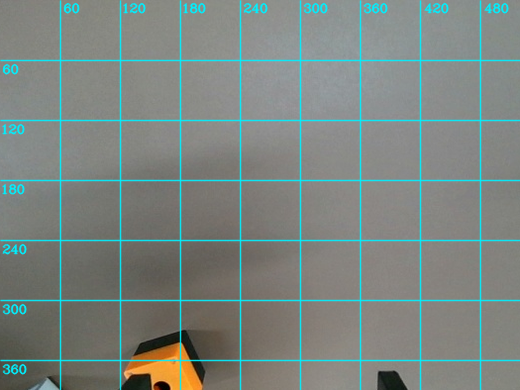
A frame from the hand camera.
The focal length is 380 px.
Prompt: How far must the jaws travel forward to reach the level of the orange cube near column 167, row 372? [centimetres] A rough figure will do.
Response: Approximately 31 cm.

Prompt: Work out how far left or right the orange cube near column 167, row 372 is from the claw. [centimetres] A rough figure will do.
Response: My estimate is 14 cm to the left.

